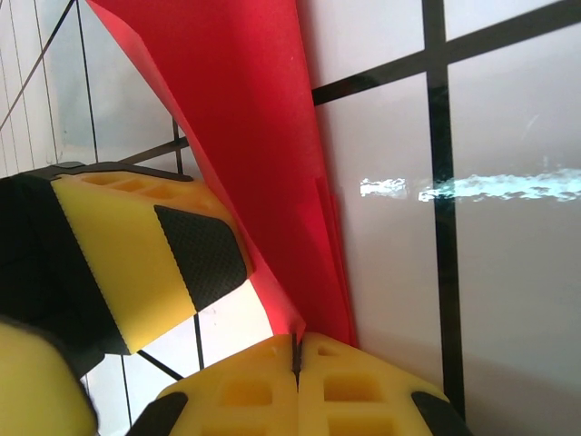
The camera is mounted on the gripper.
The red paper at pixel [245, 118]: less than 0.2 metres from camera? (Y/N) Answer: Y
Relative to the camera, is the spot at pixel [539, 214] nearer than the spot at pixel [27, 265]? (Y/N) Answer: Y
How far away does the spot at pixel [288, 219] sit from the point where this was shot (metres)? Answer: 0.088 metres
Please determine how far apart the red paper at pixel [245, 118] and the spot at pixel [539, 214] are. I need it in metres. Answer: 0.065 metres
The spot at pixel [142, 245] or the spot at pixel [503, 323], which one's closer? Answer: the spot at pixel [503, 323]
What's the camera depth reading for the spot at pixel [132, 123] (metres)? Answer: 0.164 metres
